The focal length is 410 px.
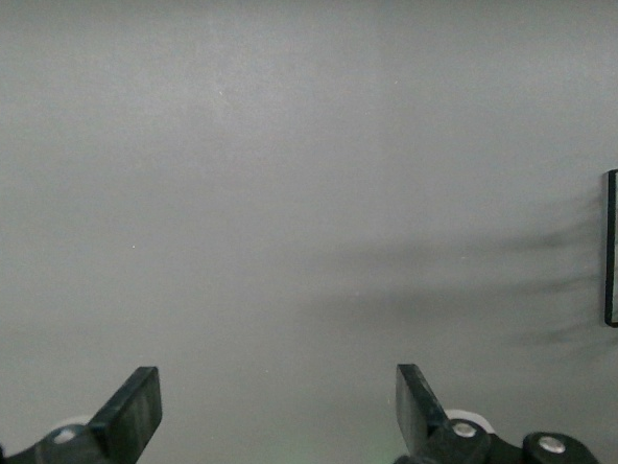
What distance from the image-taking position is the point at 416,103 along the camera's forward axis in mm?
534

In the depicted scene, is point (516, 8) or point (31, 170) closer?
point (516, 8)

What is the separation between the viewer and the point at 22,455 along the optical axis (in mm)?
105

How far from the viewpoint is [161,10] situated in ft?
1.695

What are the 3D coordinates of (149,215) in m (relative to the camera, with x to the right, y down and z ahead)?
(-0.226, -0.023, 0.572)

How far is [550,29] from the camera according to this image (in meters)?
0.513

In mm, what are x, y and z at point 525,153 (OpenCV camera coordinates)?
(291, -106, 544)

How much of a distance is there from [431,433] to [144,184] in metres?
0.537

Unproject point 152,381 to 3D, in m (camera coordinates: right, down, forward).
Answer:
(-0.057, 0.055, 0.145)

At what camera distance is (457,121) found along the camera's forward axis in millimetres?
537

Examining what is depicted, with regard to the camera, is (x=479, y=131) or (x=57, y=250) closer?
(x=479, y=131)

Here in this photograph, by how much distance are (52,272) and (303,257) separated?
0.374 m

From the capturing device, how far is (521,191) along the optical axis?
1.819 ft

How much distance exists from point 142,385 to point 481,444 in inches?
4.13

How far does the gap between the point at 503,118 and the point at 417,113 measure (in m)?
0.115

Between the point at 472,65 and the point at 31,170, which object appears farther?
the point at 31,170

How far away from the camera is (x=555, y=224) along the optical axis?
1.845 ft

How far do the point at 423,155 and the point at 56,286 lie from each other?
1.855ft

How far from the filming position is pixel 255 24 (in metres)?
0.518

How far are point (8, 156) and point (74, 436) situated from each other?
60.1 centimetres

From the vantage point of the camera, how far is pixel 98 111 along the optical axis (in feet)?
1.784
